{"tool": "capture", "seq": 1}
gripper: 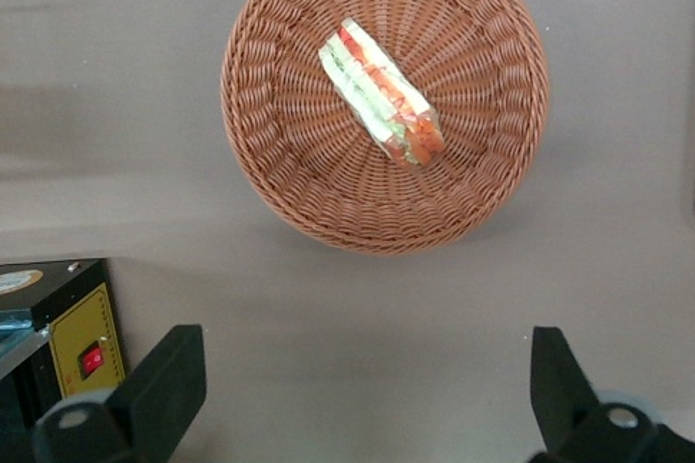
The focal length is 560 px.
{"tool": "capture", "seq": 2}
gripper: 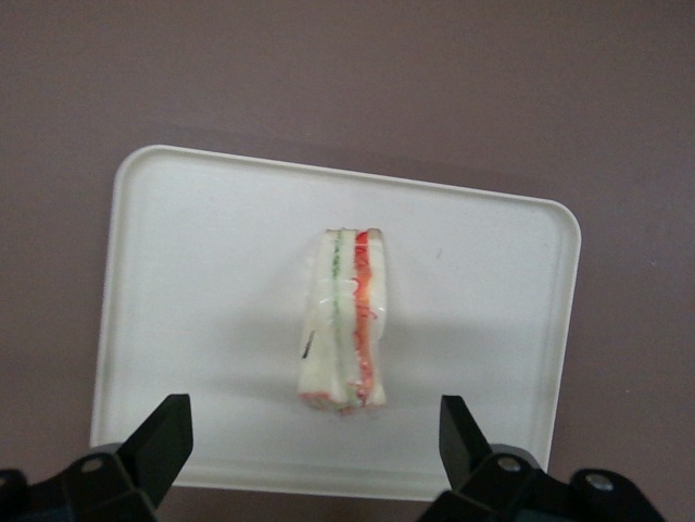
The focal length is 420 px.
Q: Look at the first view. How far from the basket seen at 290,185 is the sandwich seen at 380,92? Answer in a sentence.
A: I'd say 15.1 cm.
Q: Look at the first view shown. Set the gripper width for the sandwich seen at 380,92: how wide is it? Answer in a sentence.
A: It measures about 4.8 cm.
